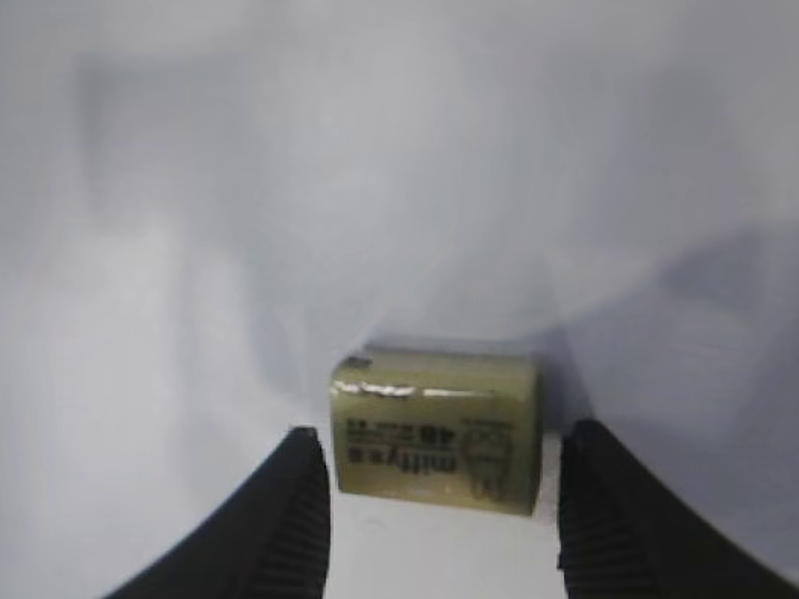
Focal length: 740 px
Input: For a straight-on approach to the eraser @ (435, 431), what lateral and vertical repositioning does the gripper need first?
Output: 1 mm left and 11 mm up.
